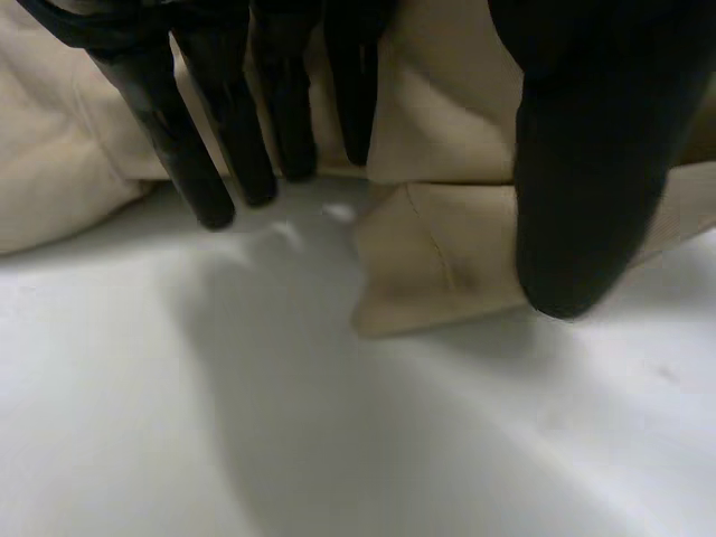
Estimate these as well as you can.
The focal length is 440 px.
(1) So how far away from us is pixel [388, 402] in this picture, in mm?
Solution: 240mm
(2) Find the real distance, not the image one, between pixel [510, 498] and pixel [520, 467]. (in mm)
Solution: 16mm
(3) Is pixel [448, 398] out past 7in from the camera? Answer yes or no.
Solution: Yes
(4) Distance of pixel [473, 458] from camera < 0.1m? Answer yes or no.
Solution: No
